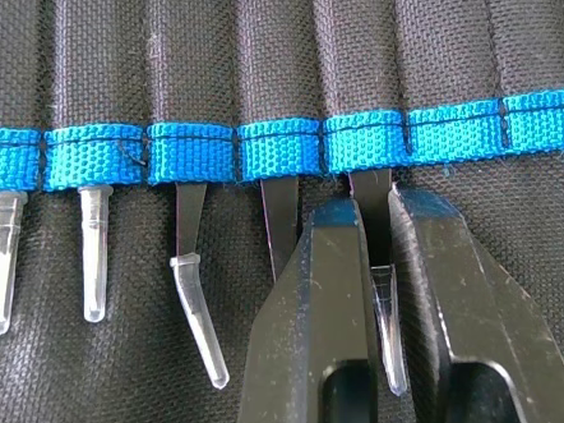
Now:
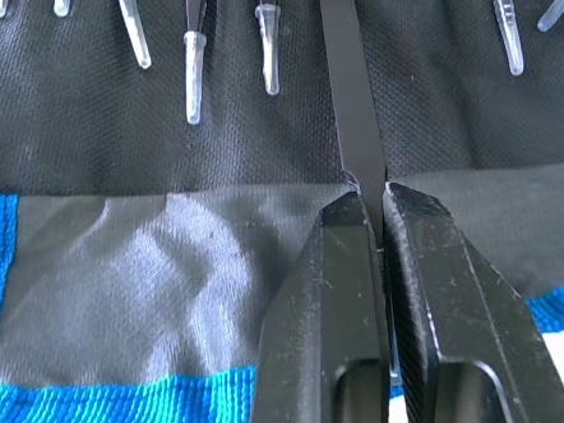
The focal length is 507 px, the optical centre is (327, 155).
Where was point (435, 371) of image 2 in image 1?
on the gripper
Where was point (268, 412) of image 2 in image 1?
on the gripper
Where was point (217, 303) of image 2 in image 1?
out of view
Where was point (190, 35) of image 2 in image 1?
hidden
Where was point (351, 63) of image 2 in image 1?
hidden
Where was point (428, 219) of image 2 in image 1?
on the gripper
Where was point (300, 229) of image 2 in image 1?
out of view
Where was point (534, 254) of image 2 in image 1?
out of view
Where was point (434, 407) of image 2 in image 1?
on the gripper
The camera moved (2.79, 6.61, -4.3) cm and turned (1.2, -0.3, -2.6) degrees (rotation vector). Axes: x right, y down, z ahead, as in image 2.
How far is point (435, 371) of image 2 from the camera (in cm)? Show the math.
In image 1: it moves with the camera, so can't triangulate
Depth by eye: about 5.7 cm
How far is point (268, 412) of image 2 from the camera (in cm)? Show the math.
In image 1: it moves with the camera, so can't triangulate
Depth by eye: about 5.4 cm
